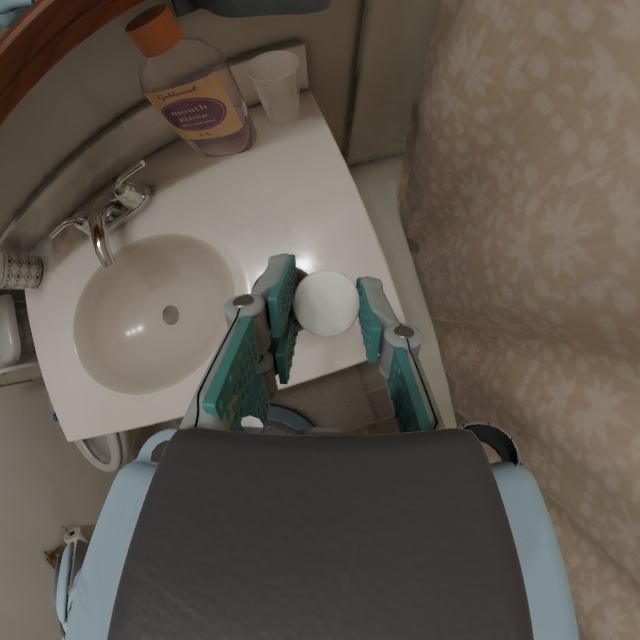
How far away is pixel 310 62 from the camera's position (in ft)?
1.028

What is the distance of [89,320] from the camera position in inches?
17.04

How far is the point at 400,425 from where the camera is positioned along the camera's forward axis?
0.082 m

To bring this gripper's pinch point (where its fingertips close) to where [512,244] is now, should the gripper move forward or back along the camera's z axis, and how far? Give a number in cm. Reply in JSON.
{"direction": "forward", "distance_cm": 16.2}

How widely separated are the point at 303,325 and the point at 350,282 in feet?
0.101

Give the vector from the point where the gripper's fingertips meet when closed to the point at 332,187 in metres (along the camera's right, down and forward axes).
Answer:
(0.015, -0.190, 0.241)

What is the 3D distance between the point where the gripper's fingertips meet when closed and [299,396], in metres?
1.111

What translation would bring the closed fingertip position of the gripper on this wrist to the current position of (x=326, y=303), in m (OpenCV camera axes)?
(0.000, -0.003, -0.001)

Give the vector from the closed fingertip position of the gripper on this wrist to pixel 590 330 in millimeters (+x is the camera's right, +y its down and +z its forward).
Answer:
(298, 17, 67)

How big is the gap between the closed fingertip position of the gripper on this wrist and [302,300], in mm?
12

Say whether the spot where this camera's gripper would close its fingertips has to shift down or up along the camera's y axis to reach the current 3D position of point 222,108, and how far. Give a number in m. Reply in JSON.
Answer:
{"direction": "up", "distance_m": 0.252}

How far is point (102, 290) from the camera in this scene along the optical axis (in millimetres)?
434

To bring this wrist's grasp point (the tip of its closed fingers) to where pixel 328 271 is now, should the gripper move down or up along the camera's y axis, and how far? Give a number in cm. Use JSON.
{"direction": "up", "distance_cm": 1.8}

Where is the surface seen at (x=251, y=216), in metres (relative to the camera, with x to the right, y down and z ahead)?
(-0.101, -0.153, 0.378)

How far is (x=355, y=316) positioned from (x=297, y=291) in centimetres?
3.1

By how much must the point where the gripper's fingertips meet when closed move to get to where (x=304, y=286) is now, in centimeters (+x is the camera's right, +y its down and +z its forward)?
(-1.1, -1.1, -0.1)

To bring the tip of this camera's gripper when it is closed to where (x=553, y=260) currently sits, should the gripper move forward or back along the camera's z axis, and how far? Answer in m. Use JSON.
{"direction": "forward", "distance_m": 0.086}

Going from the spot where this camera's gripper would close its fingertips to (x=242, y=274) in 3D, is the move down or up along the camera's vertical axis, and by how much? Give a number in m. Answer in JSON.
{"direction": "up", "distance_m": 0.061}

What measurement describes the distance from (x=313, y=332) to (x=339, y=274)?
3.1cm

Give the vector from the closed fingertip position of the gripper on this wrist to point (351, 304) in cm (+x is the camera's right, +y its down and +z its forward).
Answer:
(1.2, -0.2, -0.1)
